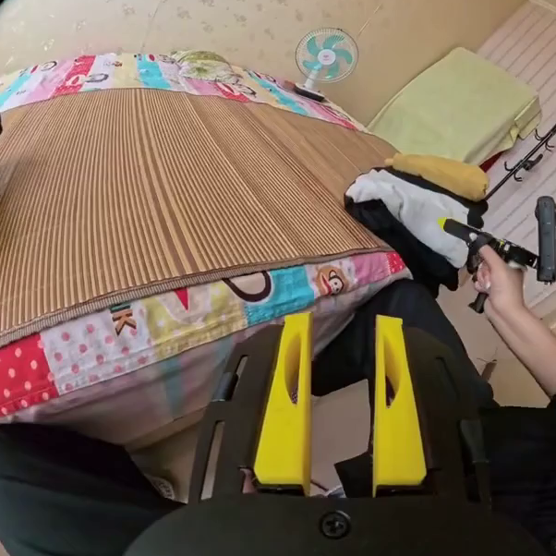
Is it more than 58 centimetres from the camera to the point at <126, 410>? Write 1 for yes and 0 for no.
0

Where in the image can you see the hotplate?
can't see any hotplate

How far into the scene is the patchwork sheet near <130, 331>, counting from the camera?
26.5 centimetres

